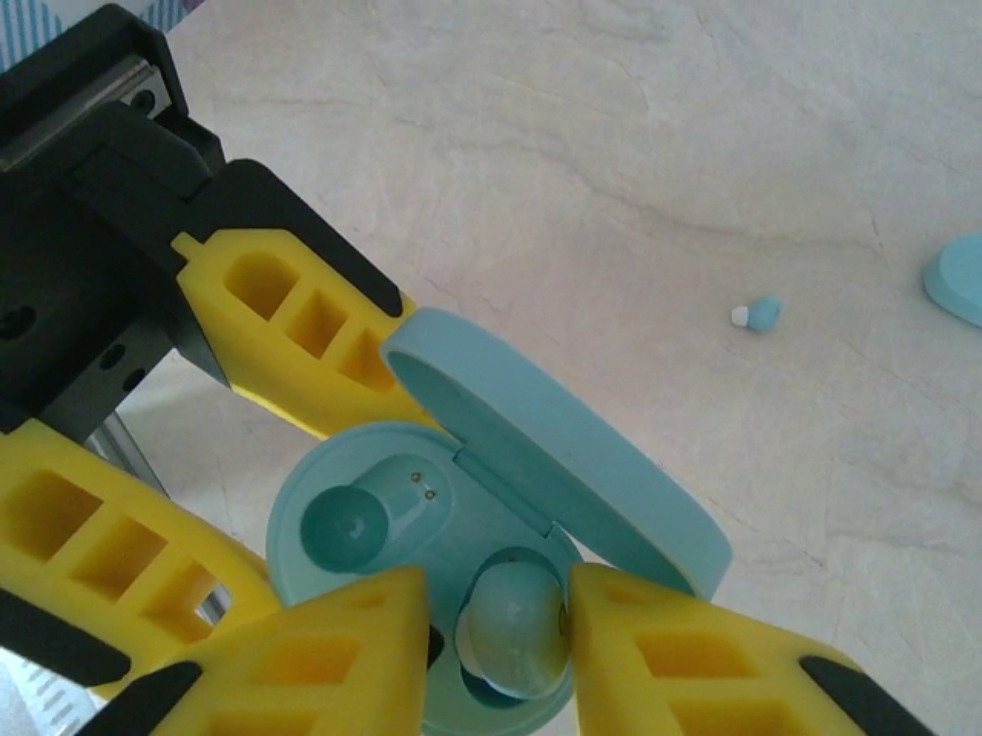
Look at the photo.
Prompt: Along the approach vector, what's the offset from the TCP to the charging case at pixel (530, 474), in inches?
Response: 0.7 inches

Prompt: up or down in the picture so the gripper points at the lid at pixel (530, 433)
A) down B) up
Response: B

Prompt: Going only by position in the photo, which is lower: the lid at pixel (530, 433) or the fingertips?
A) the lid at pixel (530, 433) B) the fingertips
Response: B

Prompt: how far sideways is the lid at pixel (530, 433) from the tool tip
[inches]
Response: 0.2 inches right

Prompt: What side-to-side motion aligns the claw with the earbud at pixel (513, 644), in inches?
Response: 0.1 inches right

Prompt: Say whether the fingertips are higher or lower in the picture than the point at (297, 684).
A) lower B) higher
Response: B

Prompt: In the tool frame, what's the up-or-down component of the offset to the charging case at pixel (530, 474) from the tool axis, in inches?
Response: 0.4 inches up

